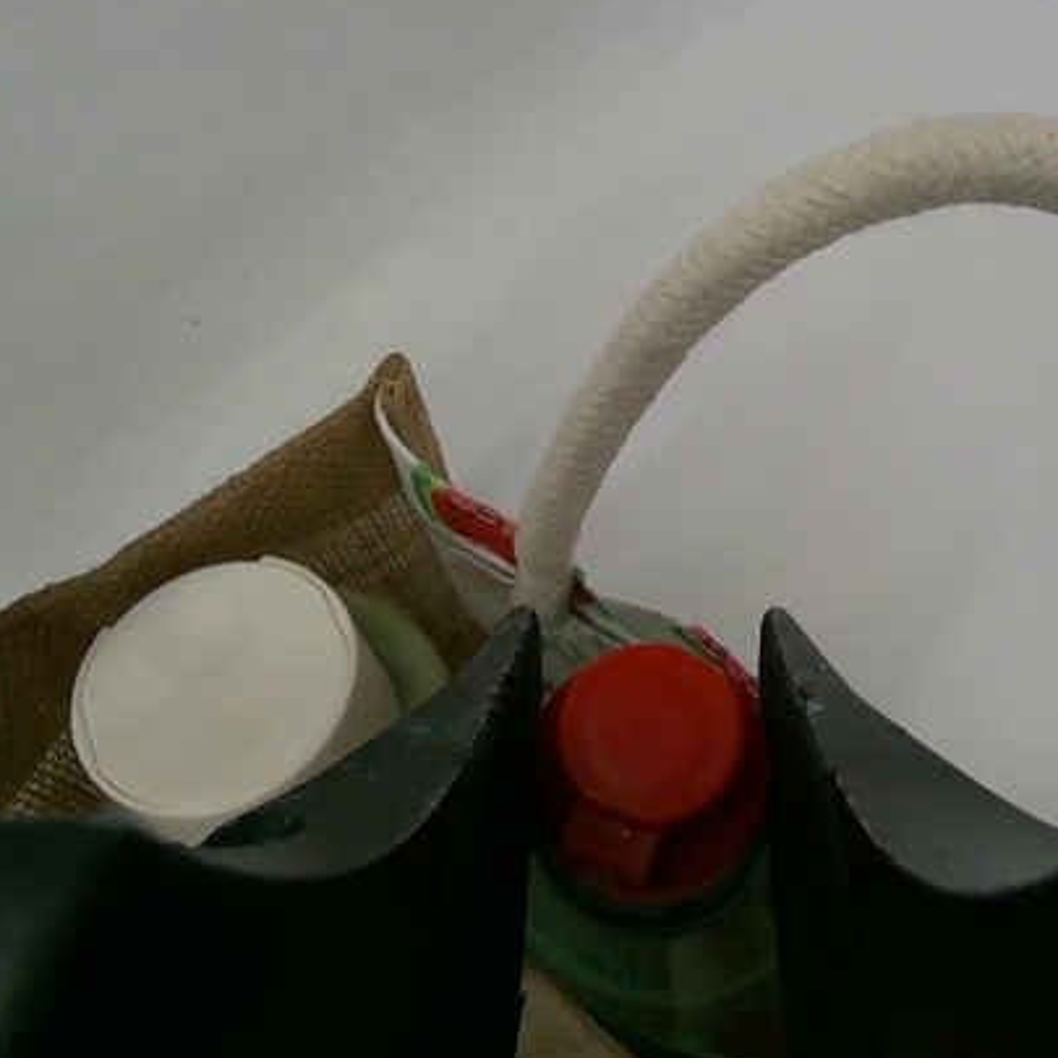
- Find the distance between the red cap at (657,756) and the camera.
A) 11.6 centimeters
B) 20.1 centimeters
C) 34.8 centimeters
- A
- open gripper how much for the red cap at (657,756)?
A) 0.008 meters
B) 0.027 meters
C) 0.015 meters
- B
